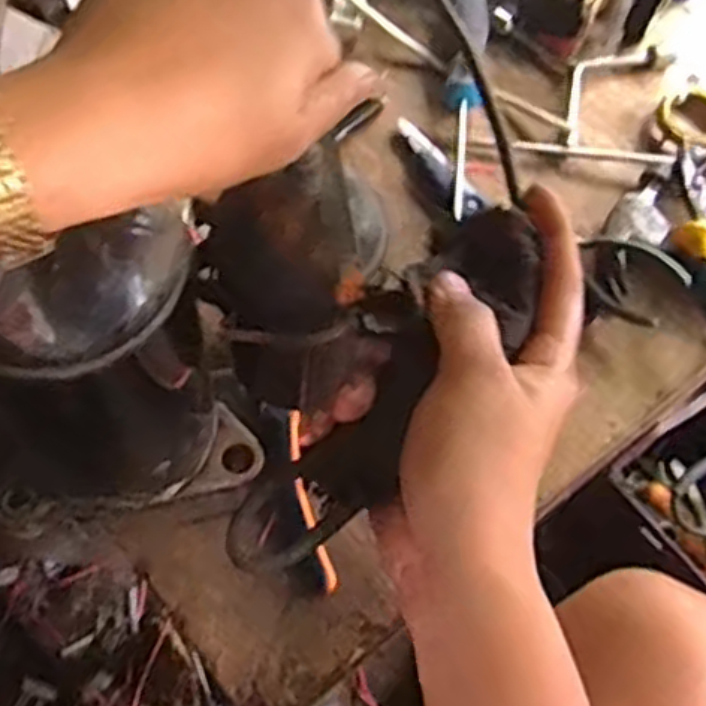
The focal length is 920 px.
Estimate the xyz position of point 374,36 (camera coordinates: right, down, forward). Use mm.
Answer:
(17, -248, 726)

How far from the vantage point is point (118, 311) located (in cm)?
36.5

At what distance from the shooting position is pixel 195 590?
1.779ft

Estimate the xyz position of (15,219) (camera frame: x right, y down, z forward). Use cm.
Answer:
(-9.5, -3.8, 25.8)

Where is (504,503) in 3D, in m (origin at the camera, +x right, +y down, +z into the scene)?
(0.049, 0.049, 0.297)

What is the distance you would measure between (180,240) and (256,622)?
0.831ft

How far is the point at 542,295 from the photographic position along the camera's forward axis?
0.347 m

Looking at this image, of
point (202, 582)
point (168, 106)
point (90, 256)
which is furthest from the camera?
point (202, 582)

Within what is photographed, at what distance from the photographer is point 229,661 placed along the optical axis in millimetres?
524

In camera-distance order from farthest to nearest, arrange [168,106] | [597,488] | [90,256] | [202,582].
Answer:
[597,488]
[202,582]
[90,256]
[168,106]

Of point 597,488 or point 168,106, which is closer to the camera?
point 168,106

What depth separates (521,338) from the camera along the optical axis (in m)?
0.343

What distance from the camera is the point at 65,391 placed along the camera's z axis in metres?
0.871

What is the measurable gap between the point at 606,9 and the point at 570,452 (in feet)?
1.227

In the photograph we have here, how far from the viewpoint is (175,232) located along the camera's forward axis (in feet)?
1.255

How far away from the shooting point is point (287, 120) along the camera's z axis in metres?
0.306

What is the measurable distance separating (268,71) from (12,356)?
0.498ft

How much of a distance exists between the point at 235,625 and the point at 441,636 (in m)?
0.258

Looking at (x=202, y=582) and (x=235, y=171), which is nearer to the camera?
(x=235, y=171)

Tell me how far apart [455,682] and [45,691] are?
632 mm

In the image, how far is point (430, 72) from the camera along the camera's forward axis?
71.7cm

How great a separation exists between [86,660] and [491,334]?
0.651 m

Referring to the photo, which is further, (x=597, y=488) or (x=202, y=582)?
(x=597, y=488)
